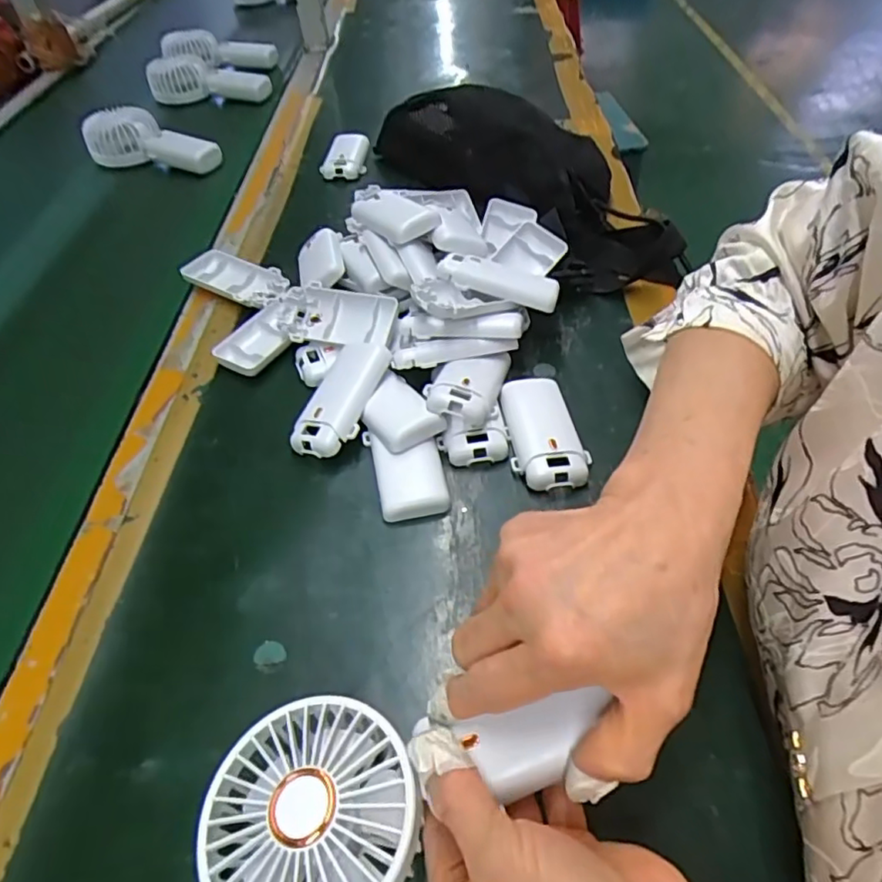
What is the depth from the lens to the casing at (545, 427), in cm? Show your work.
Edge pixels: (537, 377), (556, 488)
Actual size across the view ~ 7.6 cm
Size in the image = sqrt((556 - 537)**2 + (488 - 377)**2) = 113 px
Focal length ~ 590 px
Depth = focal length * actual size / size in the image = 590 * 7.6 / 113 = 39.7 cm
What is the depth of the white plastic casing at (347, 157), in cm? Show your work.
Edge pixels: (319, 169), (366, 169)
Actual size across the view ~ 5.6 cm
Size in the image = 366 - 319 = 47 px
Depth = focal length * actual size / size in the image = 590 * 5.6 / 47 = 70.3 cm
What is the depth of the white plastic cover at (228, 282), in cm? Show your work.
Edge pixels: (187, 263), (284, 294)
Actual size across the view ~ 9.2 cm
Size in the image = sqrt((284 - 187)**2 + (294 - 263)**2) = 102 px
Depth = focal length * actual size / size in the image = 590 * 9.2 / 102 = 53.2 cm
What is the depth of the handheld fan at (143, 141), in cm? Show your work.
Edge pixels: (82, 136), (219, 146)
Actual size across the view ~ 17.1 cm
Size in the image = sqrt((219 - 82)**2 + (146 - 136)**2) = 137 px
Depth = focal length * actual size / size in the image = 590 * 17.1 / 137 = 73.6 cm
